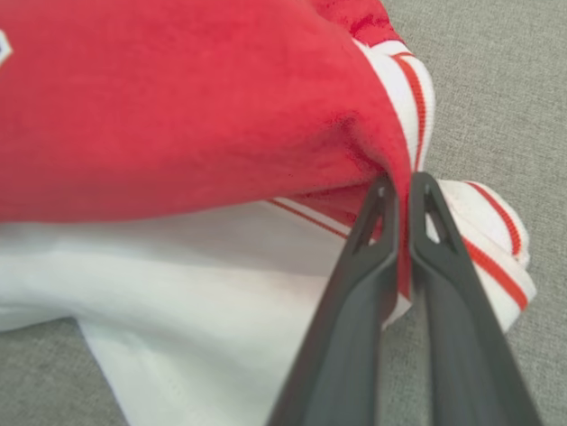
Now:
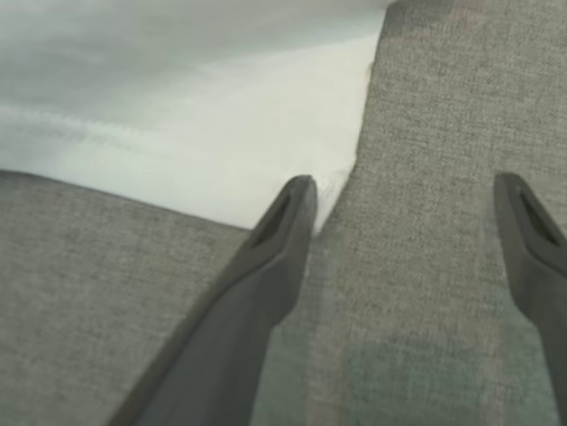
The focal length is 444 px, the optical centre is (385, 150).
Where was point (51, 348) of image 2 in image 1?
out of view
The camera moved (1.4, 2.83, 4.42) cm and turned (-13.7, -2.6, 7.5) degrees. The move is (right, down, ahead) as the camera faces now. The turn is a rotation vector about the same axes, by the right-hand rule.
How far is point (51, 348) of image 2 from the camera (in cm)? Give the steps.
Same point in image 1: out of view, so can't triangulate
Depth ≈ 10.8 cm
